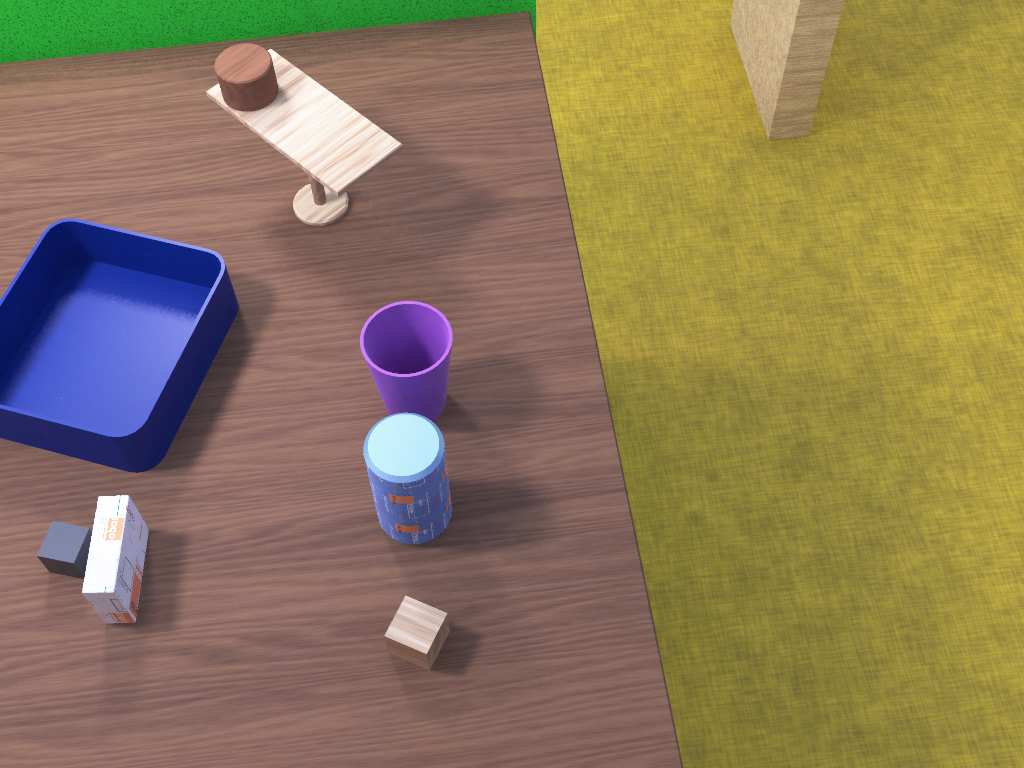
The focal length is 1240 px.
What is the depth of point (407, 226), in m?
1.289
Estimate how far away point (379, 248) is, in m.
1.273
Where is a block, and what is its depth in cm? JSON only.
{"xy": [417, 633], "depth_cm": 100.7}
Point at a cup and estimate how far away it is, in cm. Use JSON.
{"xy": [409, 351], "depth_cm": 115.5}
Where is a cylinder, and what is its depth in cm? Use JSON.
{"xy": [246, 77], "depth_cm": 117.0}
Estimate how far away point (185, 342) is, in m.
1.134
